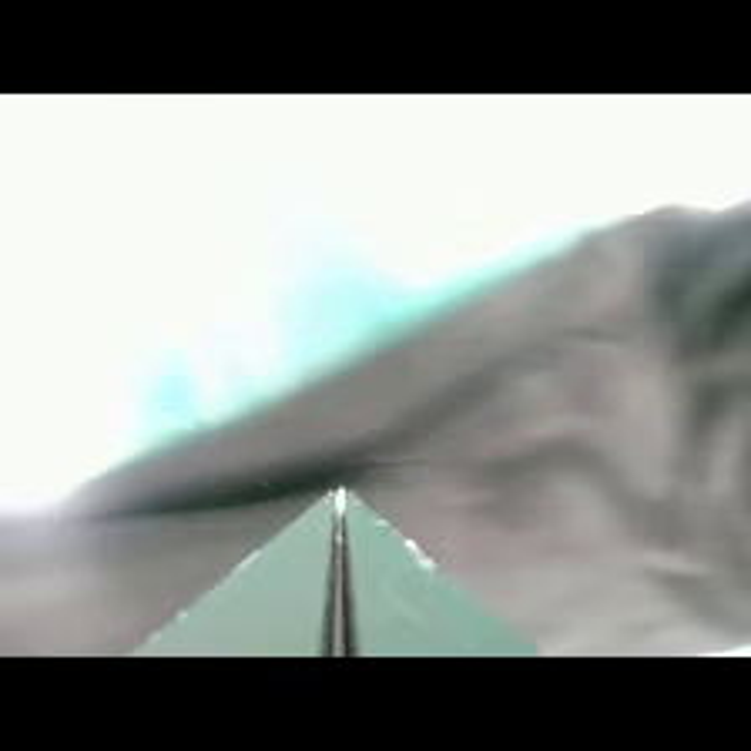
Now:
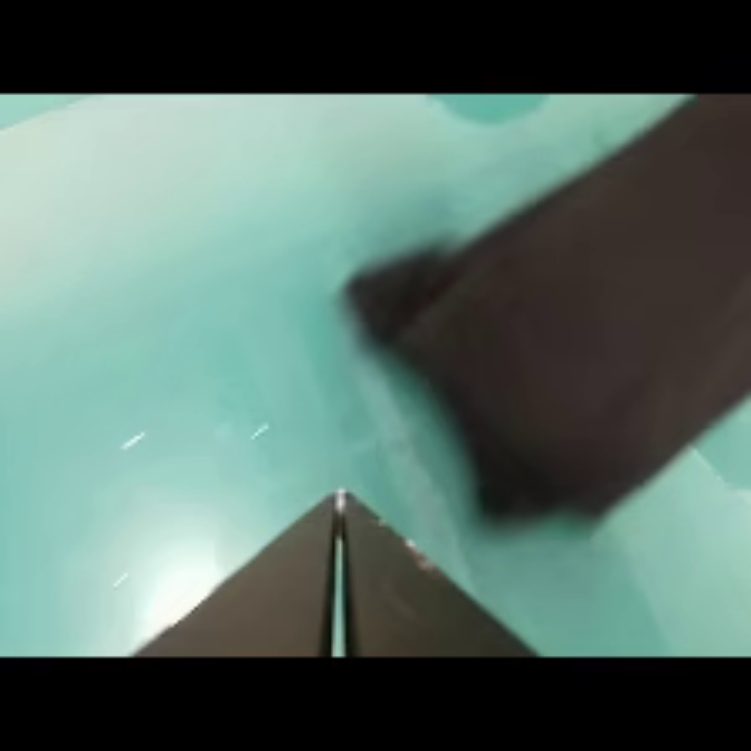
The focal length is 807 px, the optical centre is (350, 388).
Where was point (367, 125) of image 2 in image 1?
out of view
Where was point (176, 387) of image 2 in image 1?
out of view
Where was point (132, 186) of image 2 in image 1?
out of view
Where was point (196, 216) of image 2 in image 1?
out of view
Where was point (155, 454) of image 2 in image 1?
out of view
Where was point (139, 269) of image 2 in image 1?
out of view
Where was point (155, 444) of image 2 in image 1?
out of view
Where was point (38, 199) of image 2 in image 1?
out of view
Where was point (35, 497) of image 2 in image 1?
out of view
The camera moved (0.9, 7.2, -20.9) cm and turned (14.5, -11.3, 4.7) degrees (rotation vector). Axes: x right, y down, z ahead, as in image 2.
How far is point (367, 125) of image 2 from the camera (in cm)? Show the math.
In image 1: out of view, so can't triangulate
Estimated depth ≈ 55.5 cm
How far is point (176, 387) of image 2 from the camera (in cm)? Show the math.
In image 1: out of view, so can't triangulate
Estimated depth ≈ 51.1 cm
